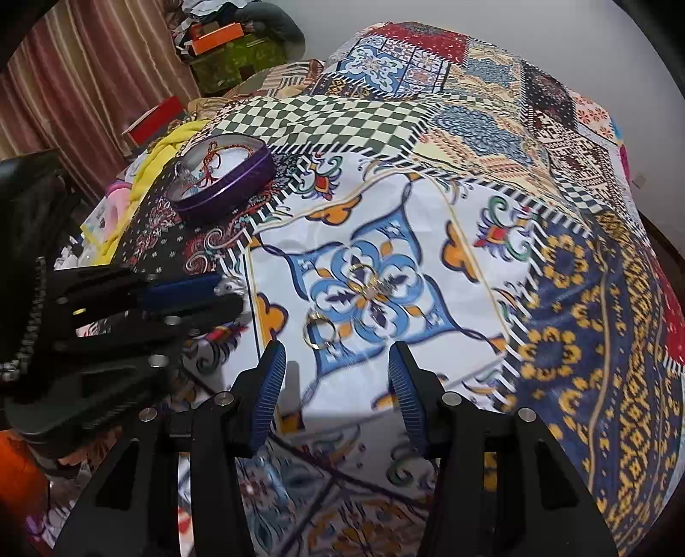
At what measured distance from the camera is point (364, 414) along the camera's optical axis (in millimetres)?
125

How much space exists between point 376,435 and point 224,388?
0.292 ft

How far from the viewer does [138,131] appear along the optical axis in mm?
728

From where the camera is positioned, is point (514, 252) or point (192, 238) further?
point (192, 238)

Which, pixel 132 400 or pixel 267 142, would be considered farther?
pixel 267 142

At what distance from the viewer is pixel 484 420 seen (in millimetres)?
60

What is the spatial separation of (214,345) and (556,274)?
230mm

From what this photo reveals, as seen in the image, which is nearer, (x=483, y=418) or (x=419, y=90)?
(x=483, y=418)

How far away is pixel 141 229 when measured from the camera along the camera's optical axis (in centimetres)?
26.2

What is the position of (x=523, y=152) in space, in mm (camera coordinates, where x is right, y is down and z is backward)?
(216, -148, -216)

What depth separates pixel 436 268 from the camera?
158 mm

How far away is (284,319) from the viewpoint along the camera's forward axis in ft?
0.511

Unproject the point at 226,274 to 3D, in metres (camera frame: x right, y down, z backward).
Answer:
(-0.076, -0.007, -0.177)

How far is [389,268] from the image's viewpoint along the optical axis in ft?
0.544

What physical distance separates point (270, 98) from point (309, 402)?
0.366 metres

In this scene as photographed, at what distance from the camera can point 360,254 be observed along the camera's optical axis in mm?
172

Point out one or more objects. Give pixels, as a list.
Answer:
- rings (363, 277)

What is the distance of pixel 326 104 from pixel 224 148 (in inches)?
5.08
